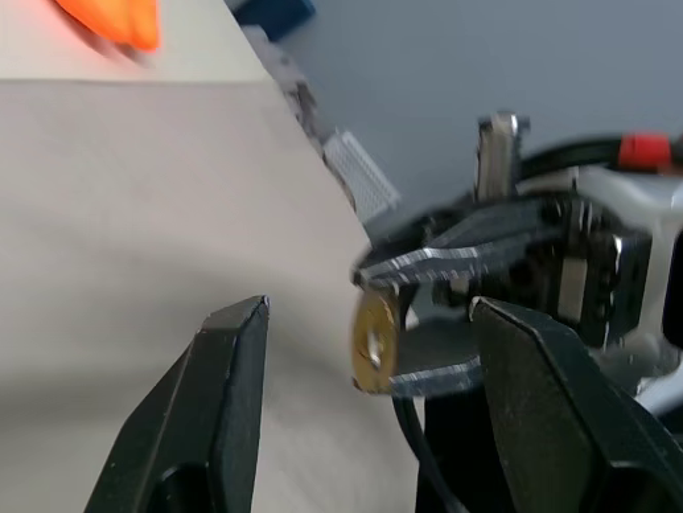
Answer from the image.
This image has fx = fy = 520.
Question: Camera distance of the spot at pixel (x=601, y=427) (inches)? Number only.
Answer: 2.5

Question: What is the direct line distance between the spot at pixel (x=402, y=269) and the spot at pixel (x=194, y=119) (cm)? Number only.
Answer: 33.5

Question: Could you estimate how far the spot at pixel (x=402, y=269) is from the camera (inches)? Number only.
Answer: 5.0

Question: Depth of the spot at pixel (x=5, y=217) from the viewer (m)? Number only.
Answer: 0.206

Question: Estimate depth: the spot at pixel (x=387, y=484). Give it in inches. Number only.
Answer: 14.6

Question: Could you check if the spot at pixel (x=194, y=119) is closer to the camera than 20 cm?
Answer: no

